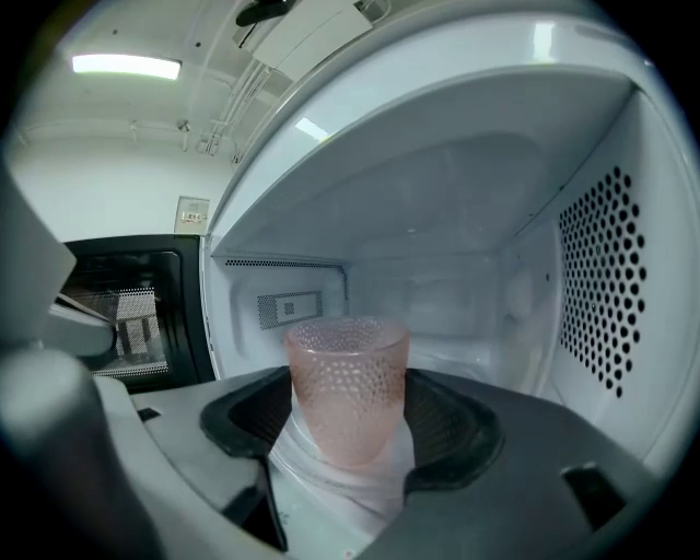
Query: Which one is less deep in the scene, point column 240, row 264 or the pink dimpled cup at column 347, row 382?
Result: the pink dimpled cup at column 347, row 382
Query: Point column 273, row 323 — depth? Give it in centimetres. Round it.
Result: ~26 centimetres
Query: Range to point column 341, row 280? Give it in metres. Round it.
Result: ~0.35 metres
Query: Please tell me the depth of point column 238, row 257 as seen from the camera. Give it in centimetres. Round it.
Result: ~18 centimetres
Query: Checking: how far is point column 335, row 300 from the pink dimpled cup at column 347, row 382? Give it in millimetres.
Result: ~280 millimetres
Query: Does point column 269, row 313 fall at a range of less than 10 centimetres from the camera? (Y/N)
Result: N
